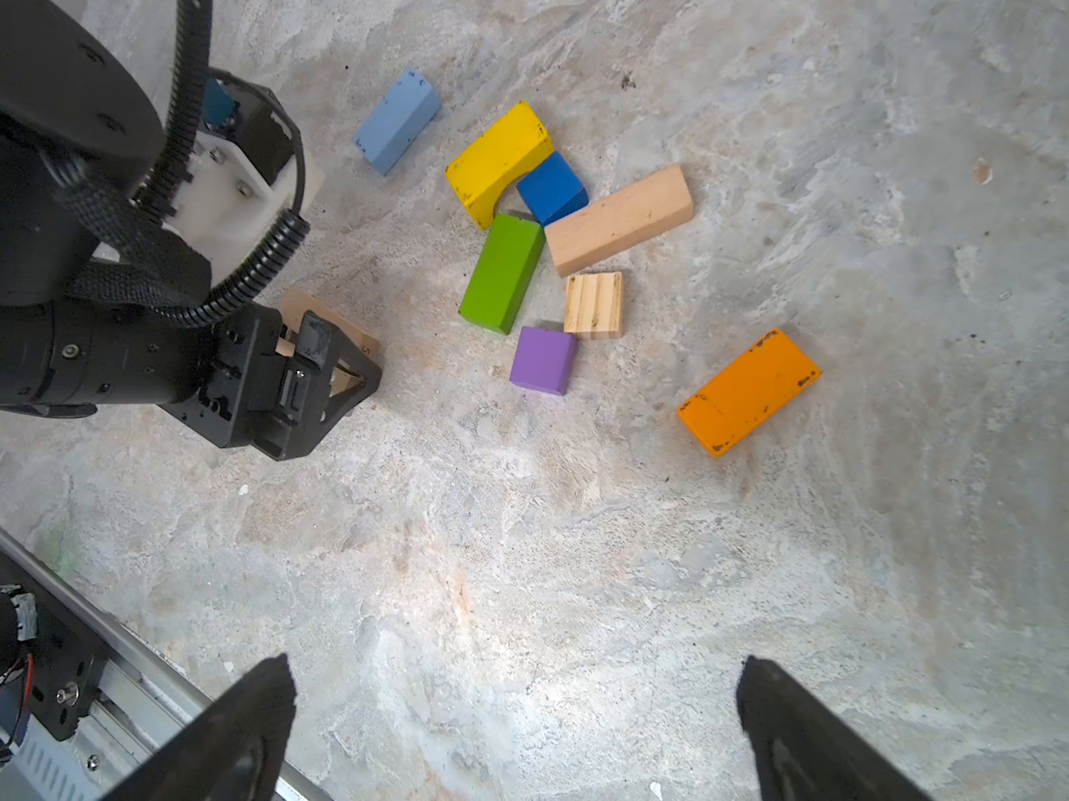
Is the green bar less wide than 20 millimetres? True or false?
Answer:
False
The direction from the purple cube at 547,349 to the yellow arch block at 511,148 in the image: down or up?
Answer:
Up
Is the width of the purple cube at 547,349 shorter than 50 millimetres? True or false?
Answer:
True
